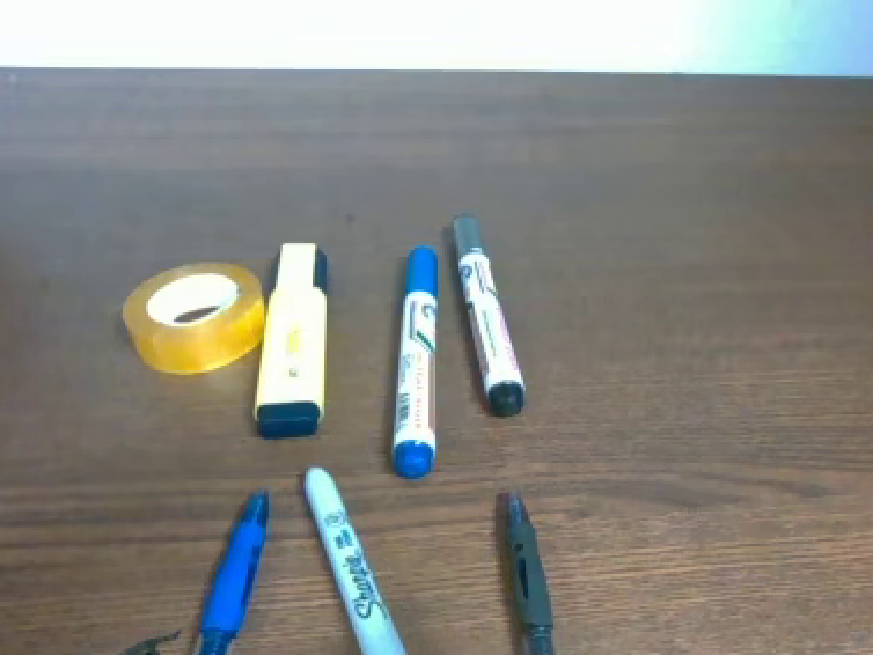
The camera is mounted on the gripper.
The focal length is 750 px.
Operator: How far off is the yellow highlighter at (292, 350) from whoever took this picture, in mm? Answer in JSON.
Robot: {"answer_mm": 310}
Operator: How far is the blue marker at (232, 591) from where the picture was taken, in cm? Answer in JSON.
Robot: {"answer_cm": 23.9}
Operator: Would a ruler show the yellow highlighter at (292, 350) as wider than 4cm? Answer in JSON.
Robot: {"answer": false}
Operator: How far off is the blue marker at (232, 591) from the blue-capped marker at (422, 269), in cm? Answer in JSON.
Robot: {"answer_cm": 17.9}
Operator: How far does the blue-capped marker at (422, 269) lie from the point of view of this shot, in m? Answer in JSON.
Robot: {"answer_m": 0.359}
